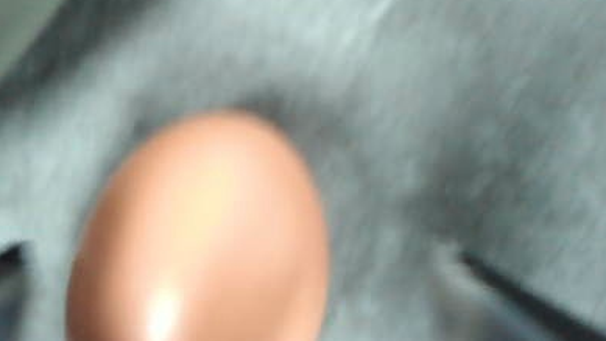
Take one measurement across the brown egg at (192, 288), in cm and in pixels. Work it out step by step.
Real size ≈ 4.0 cm
Edges: (80, 251), (318, 330)
Size in the image = sqrt((318 - 80)^2 + (330 - 251)^2) = 251 px
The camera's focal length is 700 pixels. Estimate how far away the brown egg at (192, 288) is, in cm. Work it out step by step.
Depth = focal length * real size / size in the image = 700 * 4.0 / 251 = 11.2 cm
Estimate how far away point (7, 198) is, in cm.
14.4
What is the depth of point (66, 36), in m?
0.14
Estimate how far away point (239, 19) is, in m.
0.14
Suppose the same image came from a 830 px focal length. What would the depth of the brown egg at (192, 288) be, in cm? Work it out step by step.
Depth = focal length * real size / size in the image = 830 * 4.0 / 251 = 13.2 cm
